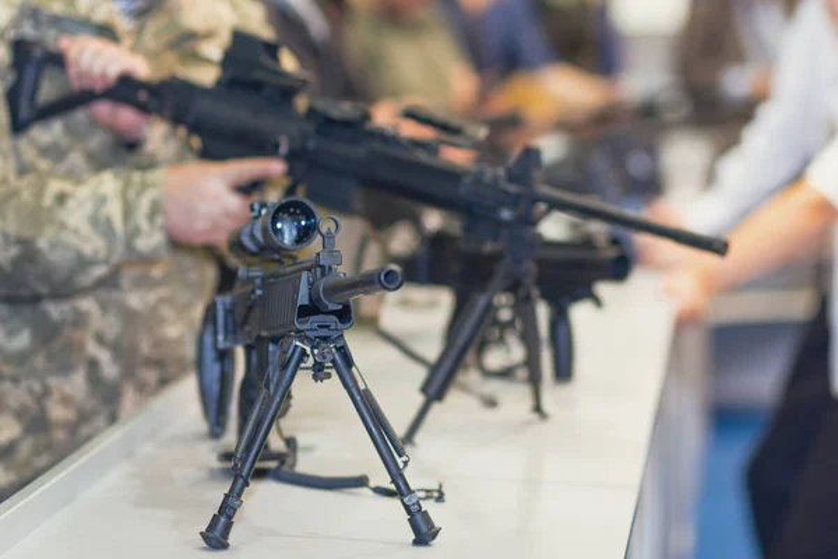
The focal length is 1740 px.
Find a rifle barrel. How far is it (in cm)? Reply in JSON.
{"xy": [626, 220], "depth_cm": 214.7}
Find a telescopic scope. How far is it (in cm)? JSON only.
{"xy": [277, 228], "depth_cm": 187.3}
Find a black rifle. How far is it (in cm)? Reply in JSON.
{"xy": [361, 161], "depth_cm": 236.1}
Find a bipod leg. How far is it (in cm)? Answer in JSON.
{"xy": [254, 440], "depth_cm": 183.2}
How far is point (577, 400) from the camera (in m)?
2.443
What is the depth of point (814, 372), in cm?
278.2
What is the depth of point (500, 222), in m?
2.295
